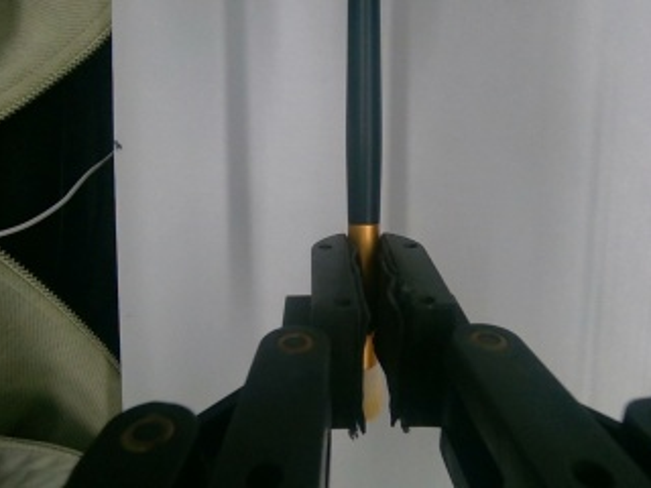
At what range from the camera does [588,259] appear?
187 mm

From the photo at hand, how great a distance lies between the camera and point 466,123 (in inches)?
7.05

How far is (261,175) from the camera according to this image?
17.6 cm

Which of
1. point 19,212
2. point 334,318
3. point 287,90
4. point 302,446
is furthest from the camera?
point 19,212

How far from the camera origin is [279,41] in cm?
17.2

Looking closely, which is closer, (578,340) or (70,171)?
(578,340)

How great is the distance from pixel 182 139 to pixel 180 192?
0.021 m

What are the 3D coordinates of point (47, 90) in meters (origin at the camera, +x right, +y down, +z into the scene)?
(-0.125, -0.069, 0.198)

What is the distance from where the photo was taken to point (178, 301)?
17.9 centimetres

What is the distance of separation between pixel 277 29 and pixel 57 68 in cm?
10.5

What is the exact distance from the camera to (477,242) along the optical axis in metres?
0.184

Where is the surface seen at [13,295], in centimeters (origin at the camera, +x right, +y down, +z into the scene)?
(-14.6, 2.4, 20.5)

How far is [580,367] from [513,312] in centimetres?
4.0

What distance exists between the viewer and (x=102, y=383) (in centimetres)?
24.6

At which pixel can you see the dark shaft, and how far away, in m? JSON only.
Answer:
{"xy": [363, 112], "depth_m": 0.087}

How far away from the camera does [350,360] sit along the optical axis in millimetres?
76

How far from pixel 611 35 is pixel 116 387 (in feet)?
0.972

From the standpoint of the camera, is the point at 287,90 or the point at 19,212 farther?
the point at 19,212
